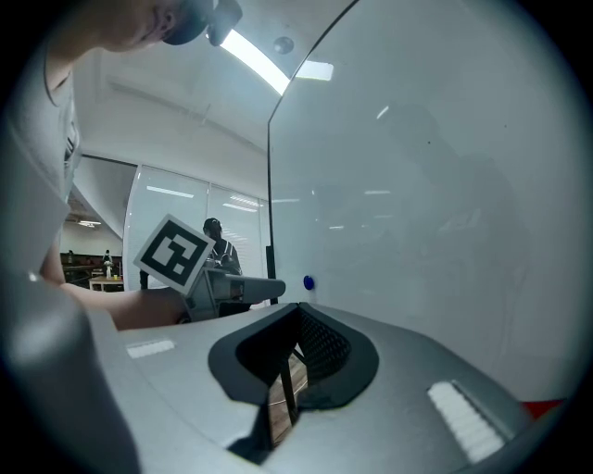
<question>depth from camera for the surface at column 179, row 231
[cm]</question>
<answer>It's 11.8 cm away.</answer>
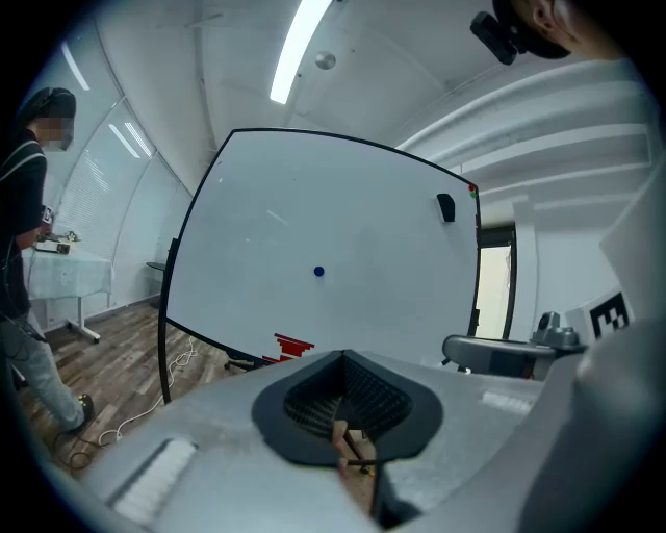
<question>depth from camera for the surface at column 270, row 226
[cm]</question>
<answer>It's 48.8 cm away.</answer>
